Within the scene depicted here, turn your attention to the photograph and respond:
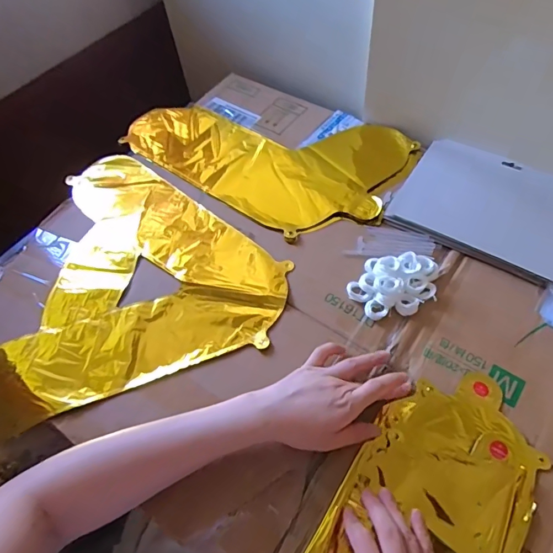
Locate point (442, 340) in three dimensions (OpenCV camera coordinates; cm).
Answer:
(17.9, 6.8, 47.6)

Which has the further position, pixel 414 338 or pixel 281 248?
pixel 281 248

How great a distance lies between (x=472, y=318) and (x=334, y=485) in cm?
23.4

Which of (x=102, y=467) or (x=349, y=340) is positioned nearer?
(x=102, y=467)

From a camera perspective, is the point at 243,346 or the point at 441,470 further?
the point at 243,346

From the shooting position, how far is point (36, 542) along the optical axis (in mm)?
328

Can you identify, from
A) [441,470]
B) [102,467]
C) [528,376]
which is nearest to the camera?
[102,467]

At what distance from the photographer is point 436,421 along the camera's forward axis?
16.80 inches

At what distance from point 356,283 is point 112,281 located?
31.0 centimetres

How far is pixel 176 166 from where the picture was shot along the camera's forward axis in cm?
66.3

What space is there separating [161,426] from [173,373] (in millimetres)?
98

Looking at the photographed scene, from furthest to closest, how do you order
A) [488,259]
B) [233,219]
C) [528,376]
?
[233,219] > [488,259] > [528,376]

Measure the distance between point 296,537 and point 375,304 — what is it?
24.4cm

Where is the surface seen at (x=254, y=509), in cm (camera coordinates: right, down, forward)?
(-2.0, 21.5, 40.9)

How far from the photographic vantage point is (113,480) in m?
0.36

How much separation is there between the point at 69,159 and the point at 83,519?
3.209 feet

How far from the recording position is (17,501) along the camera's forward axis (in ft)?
1.10

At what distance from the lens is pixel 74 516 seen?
348 mm

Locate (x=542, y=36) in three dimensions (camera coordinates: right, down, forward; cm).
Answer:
(35.4, -31.9, 58.8)

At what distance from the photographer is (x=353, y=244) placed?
1.822 ft

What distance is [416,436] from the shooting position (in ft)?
1.39

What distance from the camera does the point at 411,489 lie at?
407mm

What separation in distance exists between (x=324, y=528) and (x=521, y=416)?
0.719ft
